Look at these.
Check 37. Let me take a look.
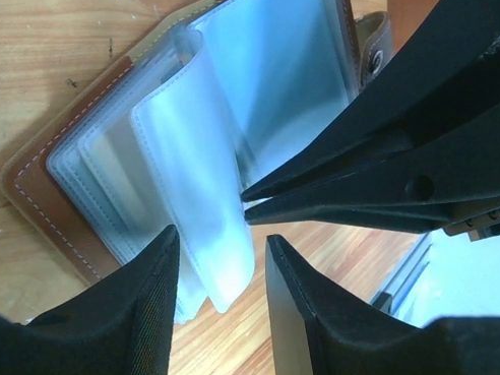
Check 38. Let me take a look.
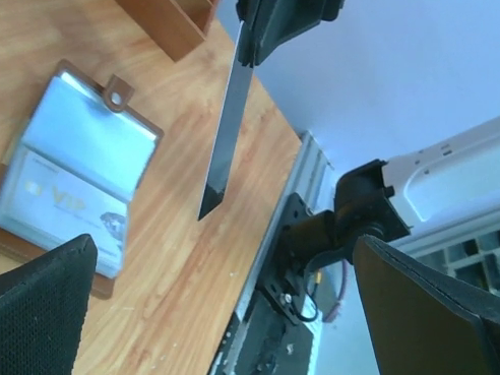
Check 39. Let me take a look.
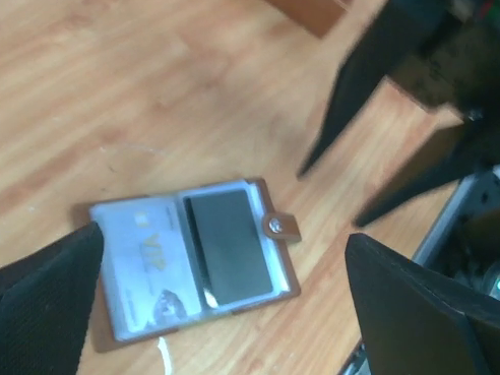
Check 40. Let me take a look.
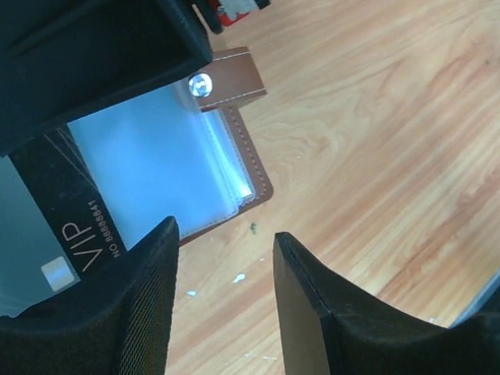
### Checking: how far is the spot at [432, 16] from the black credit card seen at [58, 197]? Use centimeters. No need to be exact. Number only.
26

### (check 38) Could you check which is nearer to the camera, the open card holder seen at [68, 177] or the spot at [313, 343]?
open card holder seen at [68, 177]

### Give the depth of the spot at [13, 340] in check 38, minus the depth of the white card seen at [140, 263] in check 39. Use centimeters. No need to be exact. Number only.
-21

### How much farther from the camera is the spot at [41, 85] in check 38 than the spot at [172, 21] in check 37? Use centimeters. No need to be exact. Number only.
18

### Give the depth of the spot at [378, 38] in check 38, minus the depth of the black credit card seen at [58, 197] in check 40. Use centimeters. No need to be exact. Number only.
55

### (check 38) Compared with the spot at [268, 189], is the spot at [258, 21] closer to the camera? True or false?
True.

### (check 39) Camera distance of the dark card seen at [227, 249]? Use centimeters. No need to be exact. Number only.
33

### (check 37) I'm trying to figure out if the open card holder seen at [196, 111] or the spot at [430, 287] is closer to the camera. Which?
open card holder seen at [196, 111]

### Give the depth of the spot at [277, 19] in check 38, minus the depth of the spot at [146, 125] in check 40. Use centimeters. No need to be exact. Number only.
6

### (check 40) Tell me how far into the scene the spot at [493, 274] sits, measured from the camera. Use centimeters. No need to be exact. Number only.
35

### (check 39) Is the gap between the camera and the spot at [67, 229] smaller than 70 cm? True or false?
True.

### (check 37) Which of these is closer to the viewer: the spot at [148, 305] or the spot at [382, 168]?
spot at [148, 305]

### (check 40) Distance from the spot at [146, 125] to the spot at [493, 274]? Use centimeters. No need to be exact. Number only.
31

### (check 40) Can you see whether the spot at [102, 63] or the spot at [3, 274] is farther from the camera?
spot at [3, 274]

